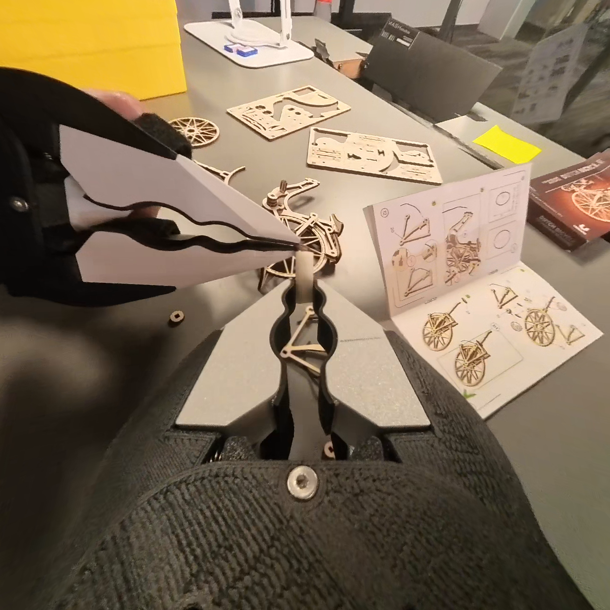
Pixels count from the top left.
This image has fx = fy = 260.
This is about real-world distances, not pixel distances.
Q: How far off is the point at <462, 438> from the point at <286, 179>?
A: It comes to 0.288 meters.
Q: which is nearer, the point at <276, 404> or the point at <560, 132>
A: The point at <276, 404> is closer.
Q: Could you estimate how far the point at <12, 245> is from the camera?
A: 0.107 meters or so.
Q: Give the depth of the point at <118, 218> relative to the camera.
A: It's roughly 0.132 meters from the lens.
Q: Figure out whether the point at <286, 179> or the point at <42, 393> is nearer the camera.
A: It looks like the point at <42, 393> is nearer.
Q: What is the distance between the camera and the point at <462, 438>?
A: I'd estimate 0.061 meters.
Q: What's the straight distance from the point at <118, 218> over to the point at <560, 132>?
A: It's about 3.278 meters.
